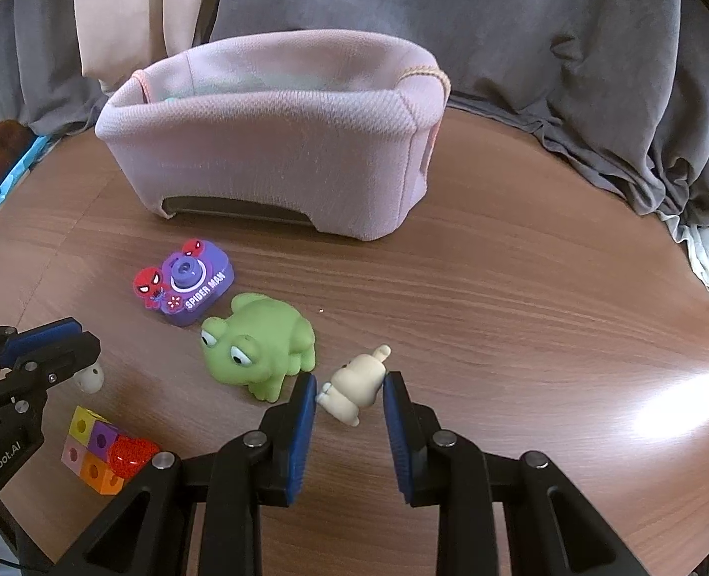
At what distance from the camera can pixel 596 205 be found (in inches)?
10.78

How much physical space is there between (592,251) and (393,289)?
0.212m

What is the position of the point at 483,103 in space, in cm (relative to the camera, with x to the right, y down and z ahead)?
(18.7, -27.0, 36.1)

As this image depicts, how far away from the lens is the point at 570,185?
28.6 cm

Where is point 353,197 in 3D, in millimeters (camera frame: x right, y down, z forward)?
(-1, -52, 171)

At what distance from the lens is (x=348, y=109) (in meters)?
0.118

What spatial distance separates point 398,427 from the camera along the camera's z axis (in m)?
0.090

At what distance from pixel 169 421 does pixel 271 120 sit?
0.544 feet

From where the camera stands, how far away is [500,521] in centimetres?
10.9

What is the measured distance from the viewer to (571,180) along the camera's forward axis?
0.293 m

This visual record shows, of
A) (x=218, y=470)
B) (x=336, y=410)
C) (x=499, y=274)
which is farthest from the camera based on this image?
(x=499, y=274)

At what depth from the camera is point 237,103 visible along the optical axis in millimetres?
119

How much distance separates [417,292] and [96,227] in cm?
27.3

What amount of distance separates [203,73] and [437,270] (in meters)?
0.262

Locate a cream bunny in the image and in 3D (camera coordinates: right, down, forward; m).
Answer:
[358, 383], at (0.002, 0.039, 0.121)

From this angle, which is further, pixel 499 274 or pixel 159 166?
pixel 499 274

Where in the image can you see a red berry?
(131, 453)

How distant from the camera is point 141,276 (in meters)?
0.160
